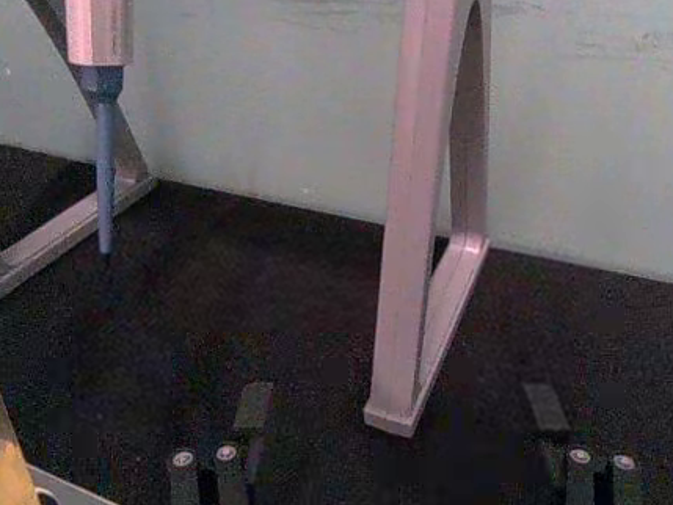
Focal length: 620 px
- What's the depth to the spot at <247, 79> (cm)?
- Roughly 44.8 centimeters from the viewpoint.
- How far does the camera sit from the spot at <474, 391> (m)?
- Its depth is about 0.330 meters.
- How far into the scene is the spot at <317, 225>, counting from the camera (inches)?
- The spot at <317, 225> sits about 18.3 inches away.
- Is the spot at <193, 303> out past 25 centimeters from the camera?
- Yep
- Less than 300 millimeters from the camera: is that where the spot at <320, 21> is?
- Nope
